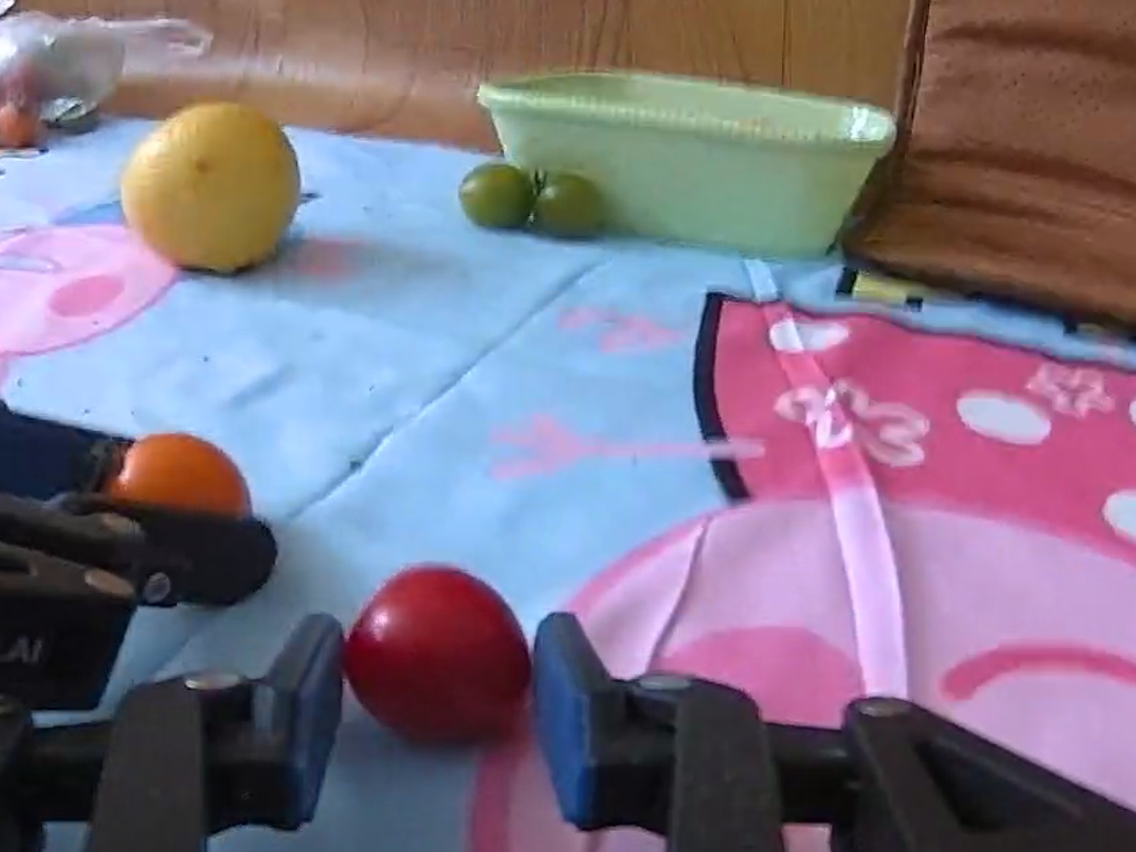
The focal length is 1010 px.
Query: Could you tell me whether the red cherry tomato near <439, 652> would fit into a gap 5.5 cm wide?
Result: Yes.
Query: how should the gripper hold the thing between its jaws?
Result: squeeze it gently, since it's soft and could get crushed.
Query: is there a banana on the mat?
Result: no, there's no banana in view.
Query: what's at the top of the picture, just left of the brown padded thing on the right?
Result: a light green plastic basket
